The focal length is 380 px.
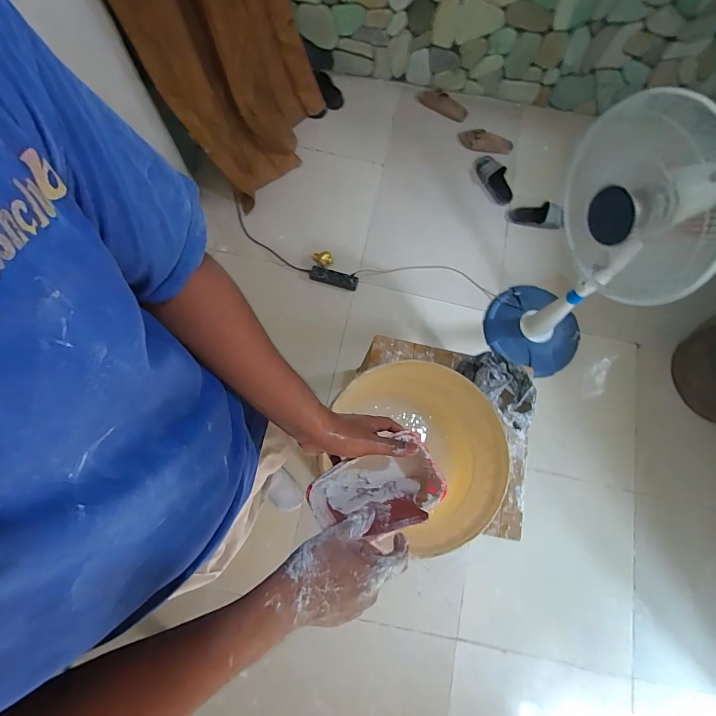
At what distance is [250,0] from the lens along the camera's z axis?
49.15 inches

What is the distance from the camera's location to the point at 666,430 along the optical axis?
1472 millimetres

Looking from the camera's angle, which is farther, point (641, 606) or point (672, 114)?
point (641, 606)

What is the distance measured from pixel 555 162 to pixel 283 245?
137.0cm

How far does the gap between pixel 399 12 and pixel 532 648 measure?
2566mm

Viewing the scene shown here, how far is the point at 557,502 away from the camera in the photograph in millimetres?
1369

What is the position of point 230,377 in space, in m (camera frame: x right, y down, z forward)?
(-0.134, 0.021, 0.404)

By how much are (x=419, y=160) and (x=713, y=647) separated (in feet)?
7.24

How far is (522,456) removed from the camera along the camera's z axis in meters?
0.97

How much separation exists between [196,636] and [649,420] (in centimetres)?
176.1

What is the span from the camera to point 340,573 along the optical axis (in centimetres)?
33.9

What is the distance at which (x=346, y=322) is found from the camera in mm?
1525

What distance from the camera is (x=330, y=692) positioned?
117.6cm

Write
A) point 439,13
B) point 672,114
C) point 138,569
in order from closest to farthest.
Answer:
point 138,569 < point 672,114 < point 439,13

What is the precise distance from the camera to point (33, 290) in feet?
0.58

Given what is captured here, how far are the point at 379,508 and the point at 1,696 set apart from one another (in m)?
0.34

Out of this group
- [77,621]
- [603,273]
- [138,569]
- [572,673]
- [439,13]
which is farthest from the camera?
[439,13]

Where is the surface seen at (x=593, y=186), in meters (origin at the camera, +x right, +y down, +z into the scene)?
(0.607, -0.440, 0.964)

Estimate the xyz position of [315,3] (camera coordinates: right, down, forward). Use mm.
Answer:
(-178, -1538, 1688)

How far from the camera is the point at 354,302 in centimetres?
155.0

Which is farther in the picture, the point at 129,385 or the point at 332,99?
the point at 332,99

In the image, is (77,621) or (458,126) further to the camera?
(458,126)

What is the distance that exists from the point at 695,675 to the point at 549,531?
0.61 m
